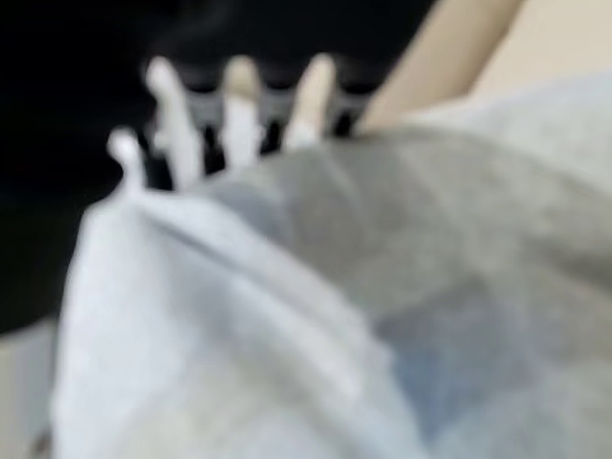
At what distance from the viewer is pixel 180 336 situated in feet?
0.340

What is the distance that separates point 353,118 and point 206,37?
0.180 ft

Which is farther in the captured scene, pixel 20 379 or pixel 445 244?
pixel 445 244

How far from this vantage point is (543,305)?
115 millimetres

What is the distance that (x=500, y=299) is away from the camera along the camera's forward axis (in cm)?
11.4

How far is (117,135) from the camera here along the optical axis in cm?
6.0

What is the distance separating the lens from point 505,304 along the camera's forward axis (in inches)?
4.48

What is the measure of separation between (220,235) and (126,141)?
5.2 centimetres

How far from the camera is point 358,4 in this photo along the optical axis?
7.3 centimetres

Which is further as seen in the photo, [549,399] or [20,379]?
[549,399]

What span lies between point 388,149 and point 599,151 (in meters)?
0.073

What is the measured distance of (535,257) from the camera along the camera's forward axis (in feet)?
0.401

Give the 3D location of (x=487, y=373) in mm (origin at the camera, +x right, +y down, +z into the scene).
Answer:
(44, 35, 104)

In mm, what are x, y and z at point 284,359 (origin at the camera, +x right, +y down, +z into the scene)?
(-6, 34, 103)

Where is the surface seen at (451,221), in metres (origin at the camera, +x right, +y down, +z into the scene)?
(0.042, -0.002, 0.128)

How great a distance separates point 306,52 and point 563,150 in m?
0.107

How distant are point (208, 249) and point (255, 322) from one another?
0.081 ft

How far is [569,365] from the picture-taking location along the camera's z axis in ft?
0.352

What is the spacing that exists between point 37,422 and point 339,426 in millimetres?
67

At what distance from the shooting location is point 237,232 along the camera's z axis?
4.36 inches

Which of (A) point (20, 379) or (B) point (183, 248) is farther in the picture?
(B) point (183, 248)
